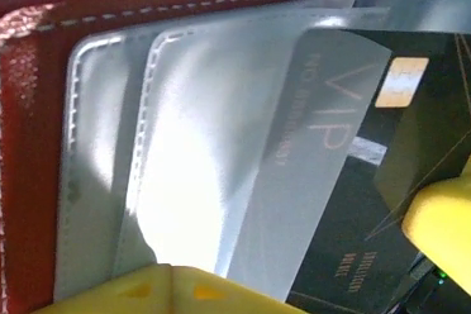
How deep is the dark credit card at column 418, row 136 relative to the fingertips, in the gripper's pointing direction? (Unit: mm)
27 millimeters.
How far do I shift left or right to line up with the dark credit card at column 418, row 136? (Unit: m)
0.054 meters right.
